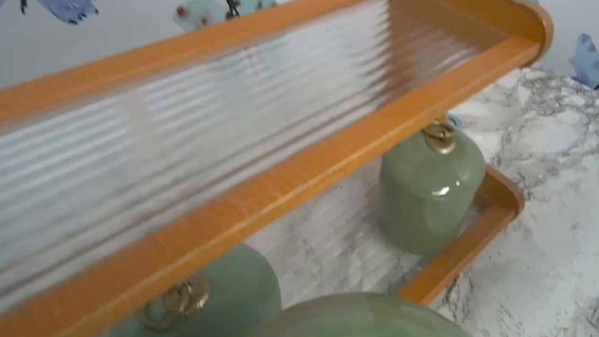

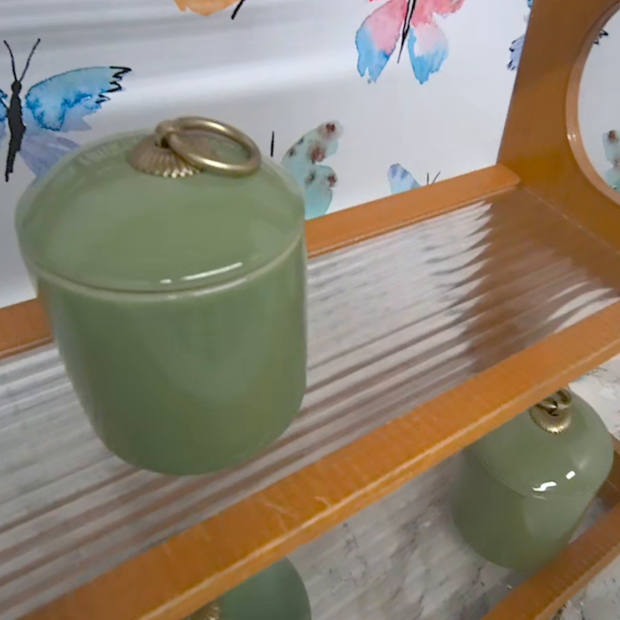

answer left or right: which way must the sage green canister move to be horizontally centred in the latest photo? Right
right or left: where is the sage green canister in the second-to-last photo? Right
